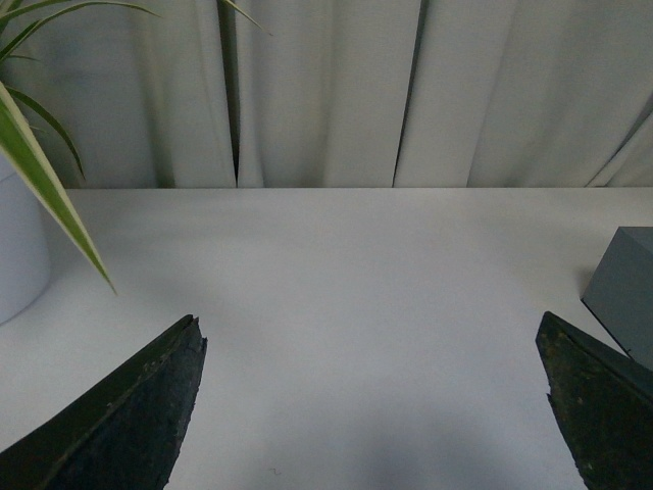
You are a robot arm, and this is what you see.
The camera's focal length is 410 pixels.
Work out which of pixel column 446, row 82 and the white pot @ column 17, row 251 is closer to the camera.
The white pot @ column 17, row 251.
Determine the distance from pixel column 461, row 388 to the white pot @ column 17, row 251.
35.6 cm.
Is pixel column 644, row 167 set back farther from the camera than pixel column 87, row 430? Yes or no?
Yes.
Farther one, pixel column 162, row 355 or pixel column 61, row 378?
Pixel column 61, row 378.
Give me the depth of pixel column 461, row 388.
29.4 cm.
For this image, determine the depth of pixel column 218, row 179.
54.0 cm.
